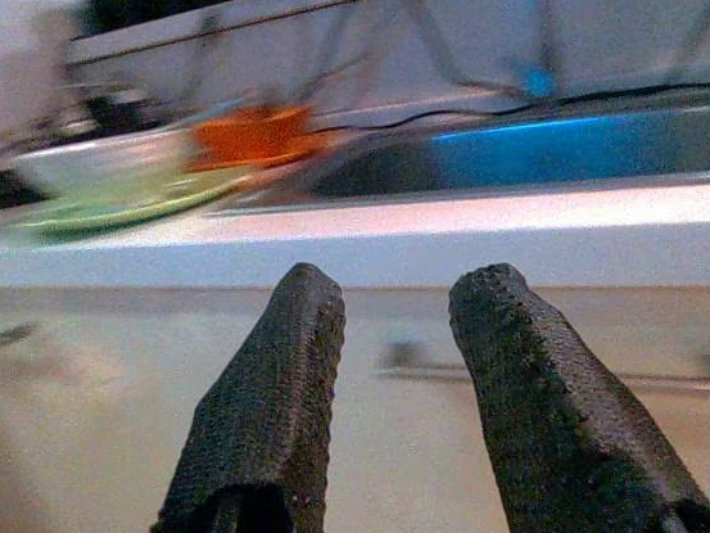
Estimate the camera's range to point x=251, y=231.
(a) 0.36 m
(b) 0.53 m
(a)
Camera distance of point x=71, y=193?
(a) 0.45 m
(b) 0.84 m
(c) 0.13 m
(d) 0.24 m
(a)
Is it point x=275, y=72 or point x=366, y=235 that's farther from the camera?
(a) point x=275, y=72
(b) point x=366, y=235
(a)
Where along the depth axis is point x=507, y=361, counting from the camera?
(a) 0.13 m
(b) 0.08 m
(b)
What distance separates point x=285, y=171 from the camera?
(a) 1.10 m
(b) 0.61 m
(b)
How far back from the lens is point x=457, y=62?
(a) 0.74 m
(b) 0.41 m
(a)
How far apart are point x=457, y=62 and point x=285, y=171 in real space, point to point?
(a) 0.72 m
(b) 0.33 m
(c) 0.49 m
(b)
